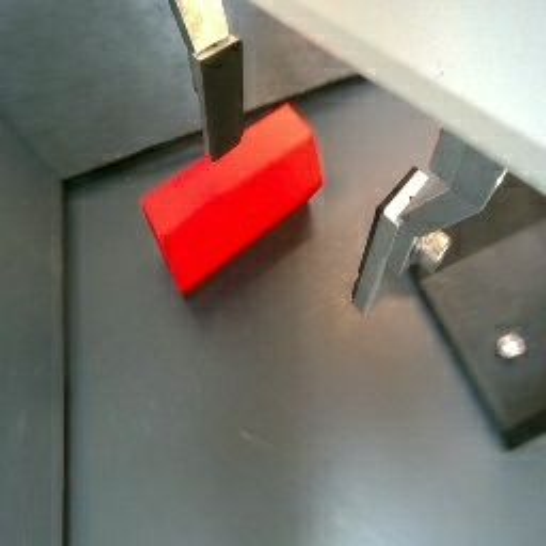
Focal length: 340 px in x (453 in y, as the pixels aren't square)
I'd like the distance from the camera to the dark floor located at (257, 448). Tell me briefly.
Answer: About 16.8 cm from the camera.
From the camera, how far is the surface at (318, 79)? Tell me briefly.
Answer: Roughly 27.1 cm.
